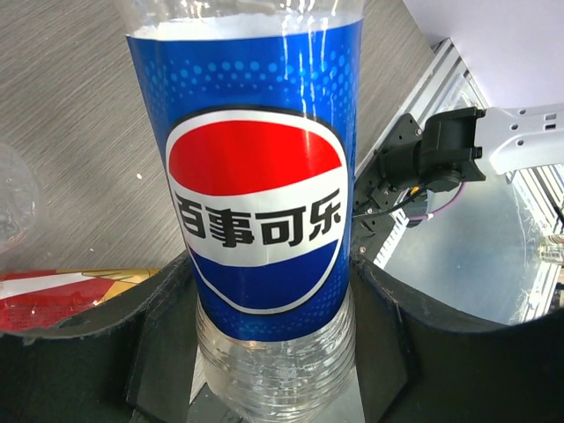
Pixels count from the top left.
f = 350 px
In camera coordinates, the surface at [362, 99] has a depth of 503 mm.
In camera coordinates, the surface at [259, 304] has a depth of 90 mm.
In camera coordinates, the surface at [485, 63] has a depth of 630 mm.
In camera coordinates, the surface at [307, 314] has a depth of 95 mm.
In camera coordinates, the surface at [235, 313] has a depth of 95 mm.
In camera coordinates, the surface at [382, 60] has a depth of 533 mm.
